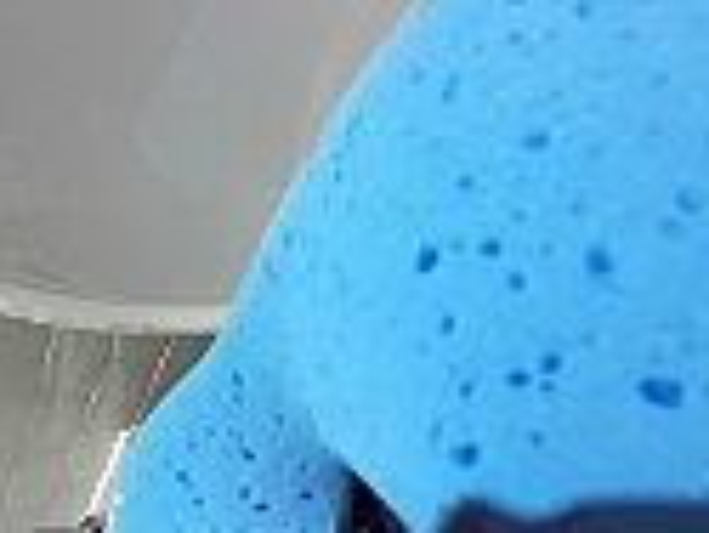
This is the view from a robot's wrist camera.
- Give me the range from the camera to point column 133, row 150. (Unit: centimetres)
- Roughly 26.0 centimetres from the viewpoint.
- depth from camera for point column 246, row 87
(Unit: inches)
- It's 10.8 inches away.
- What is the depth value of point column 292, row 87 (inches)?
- Close to 11.2 inches.
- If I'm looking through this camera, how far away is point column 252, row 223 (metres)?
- It's roughly 0.314 metres from the lens.
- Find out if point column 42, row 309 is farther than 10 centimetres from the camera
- Yes.
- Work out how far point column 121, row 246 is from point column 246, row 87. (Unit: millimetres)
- About 118 millimetres.
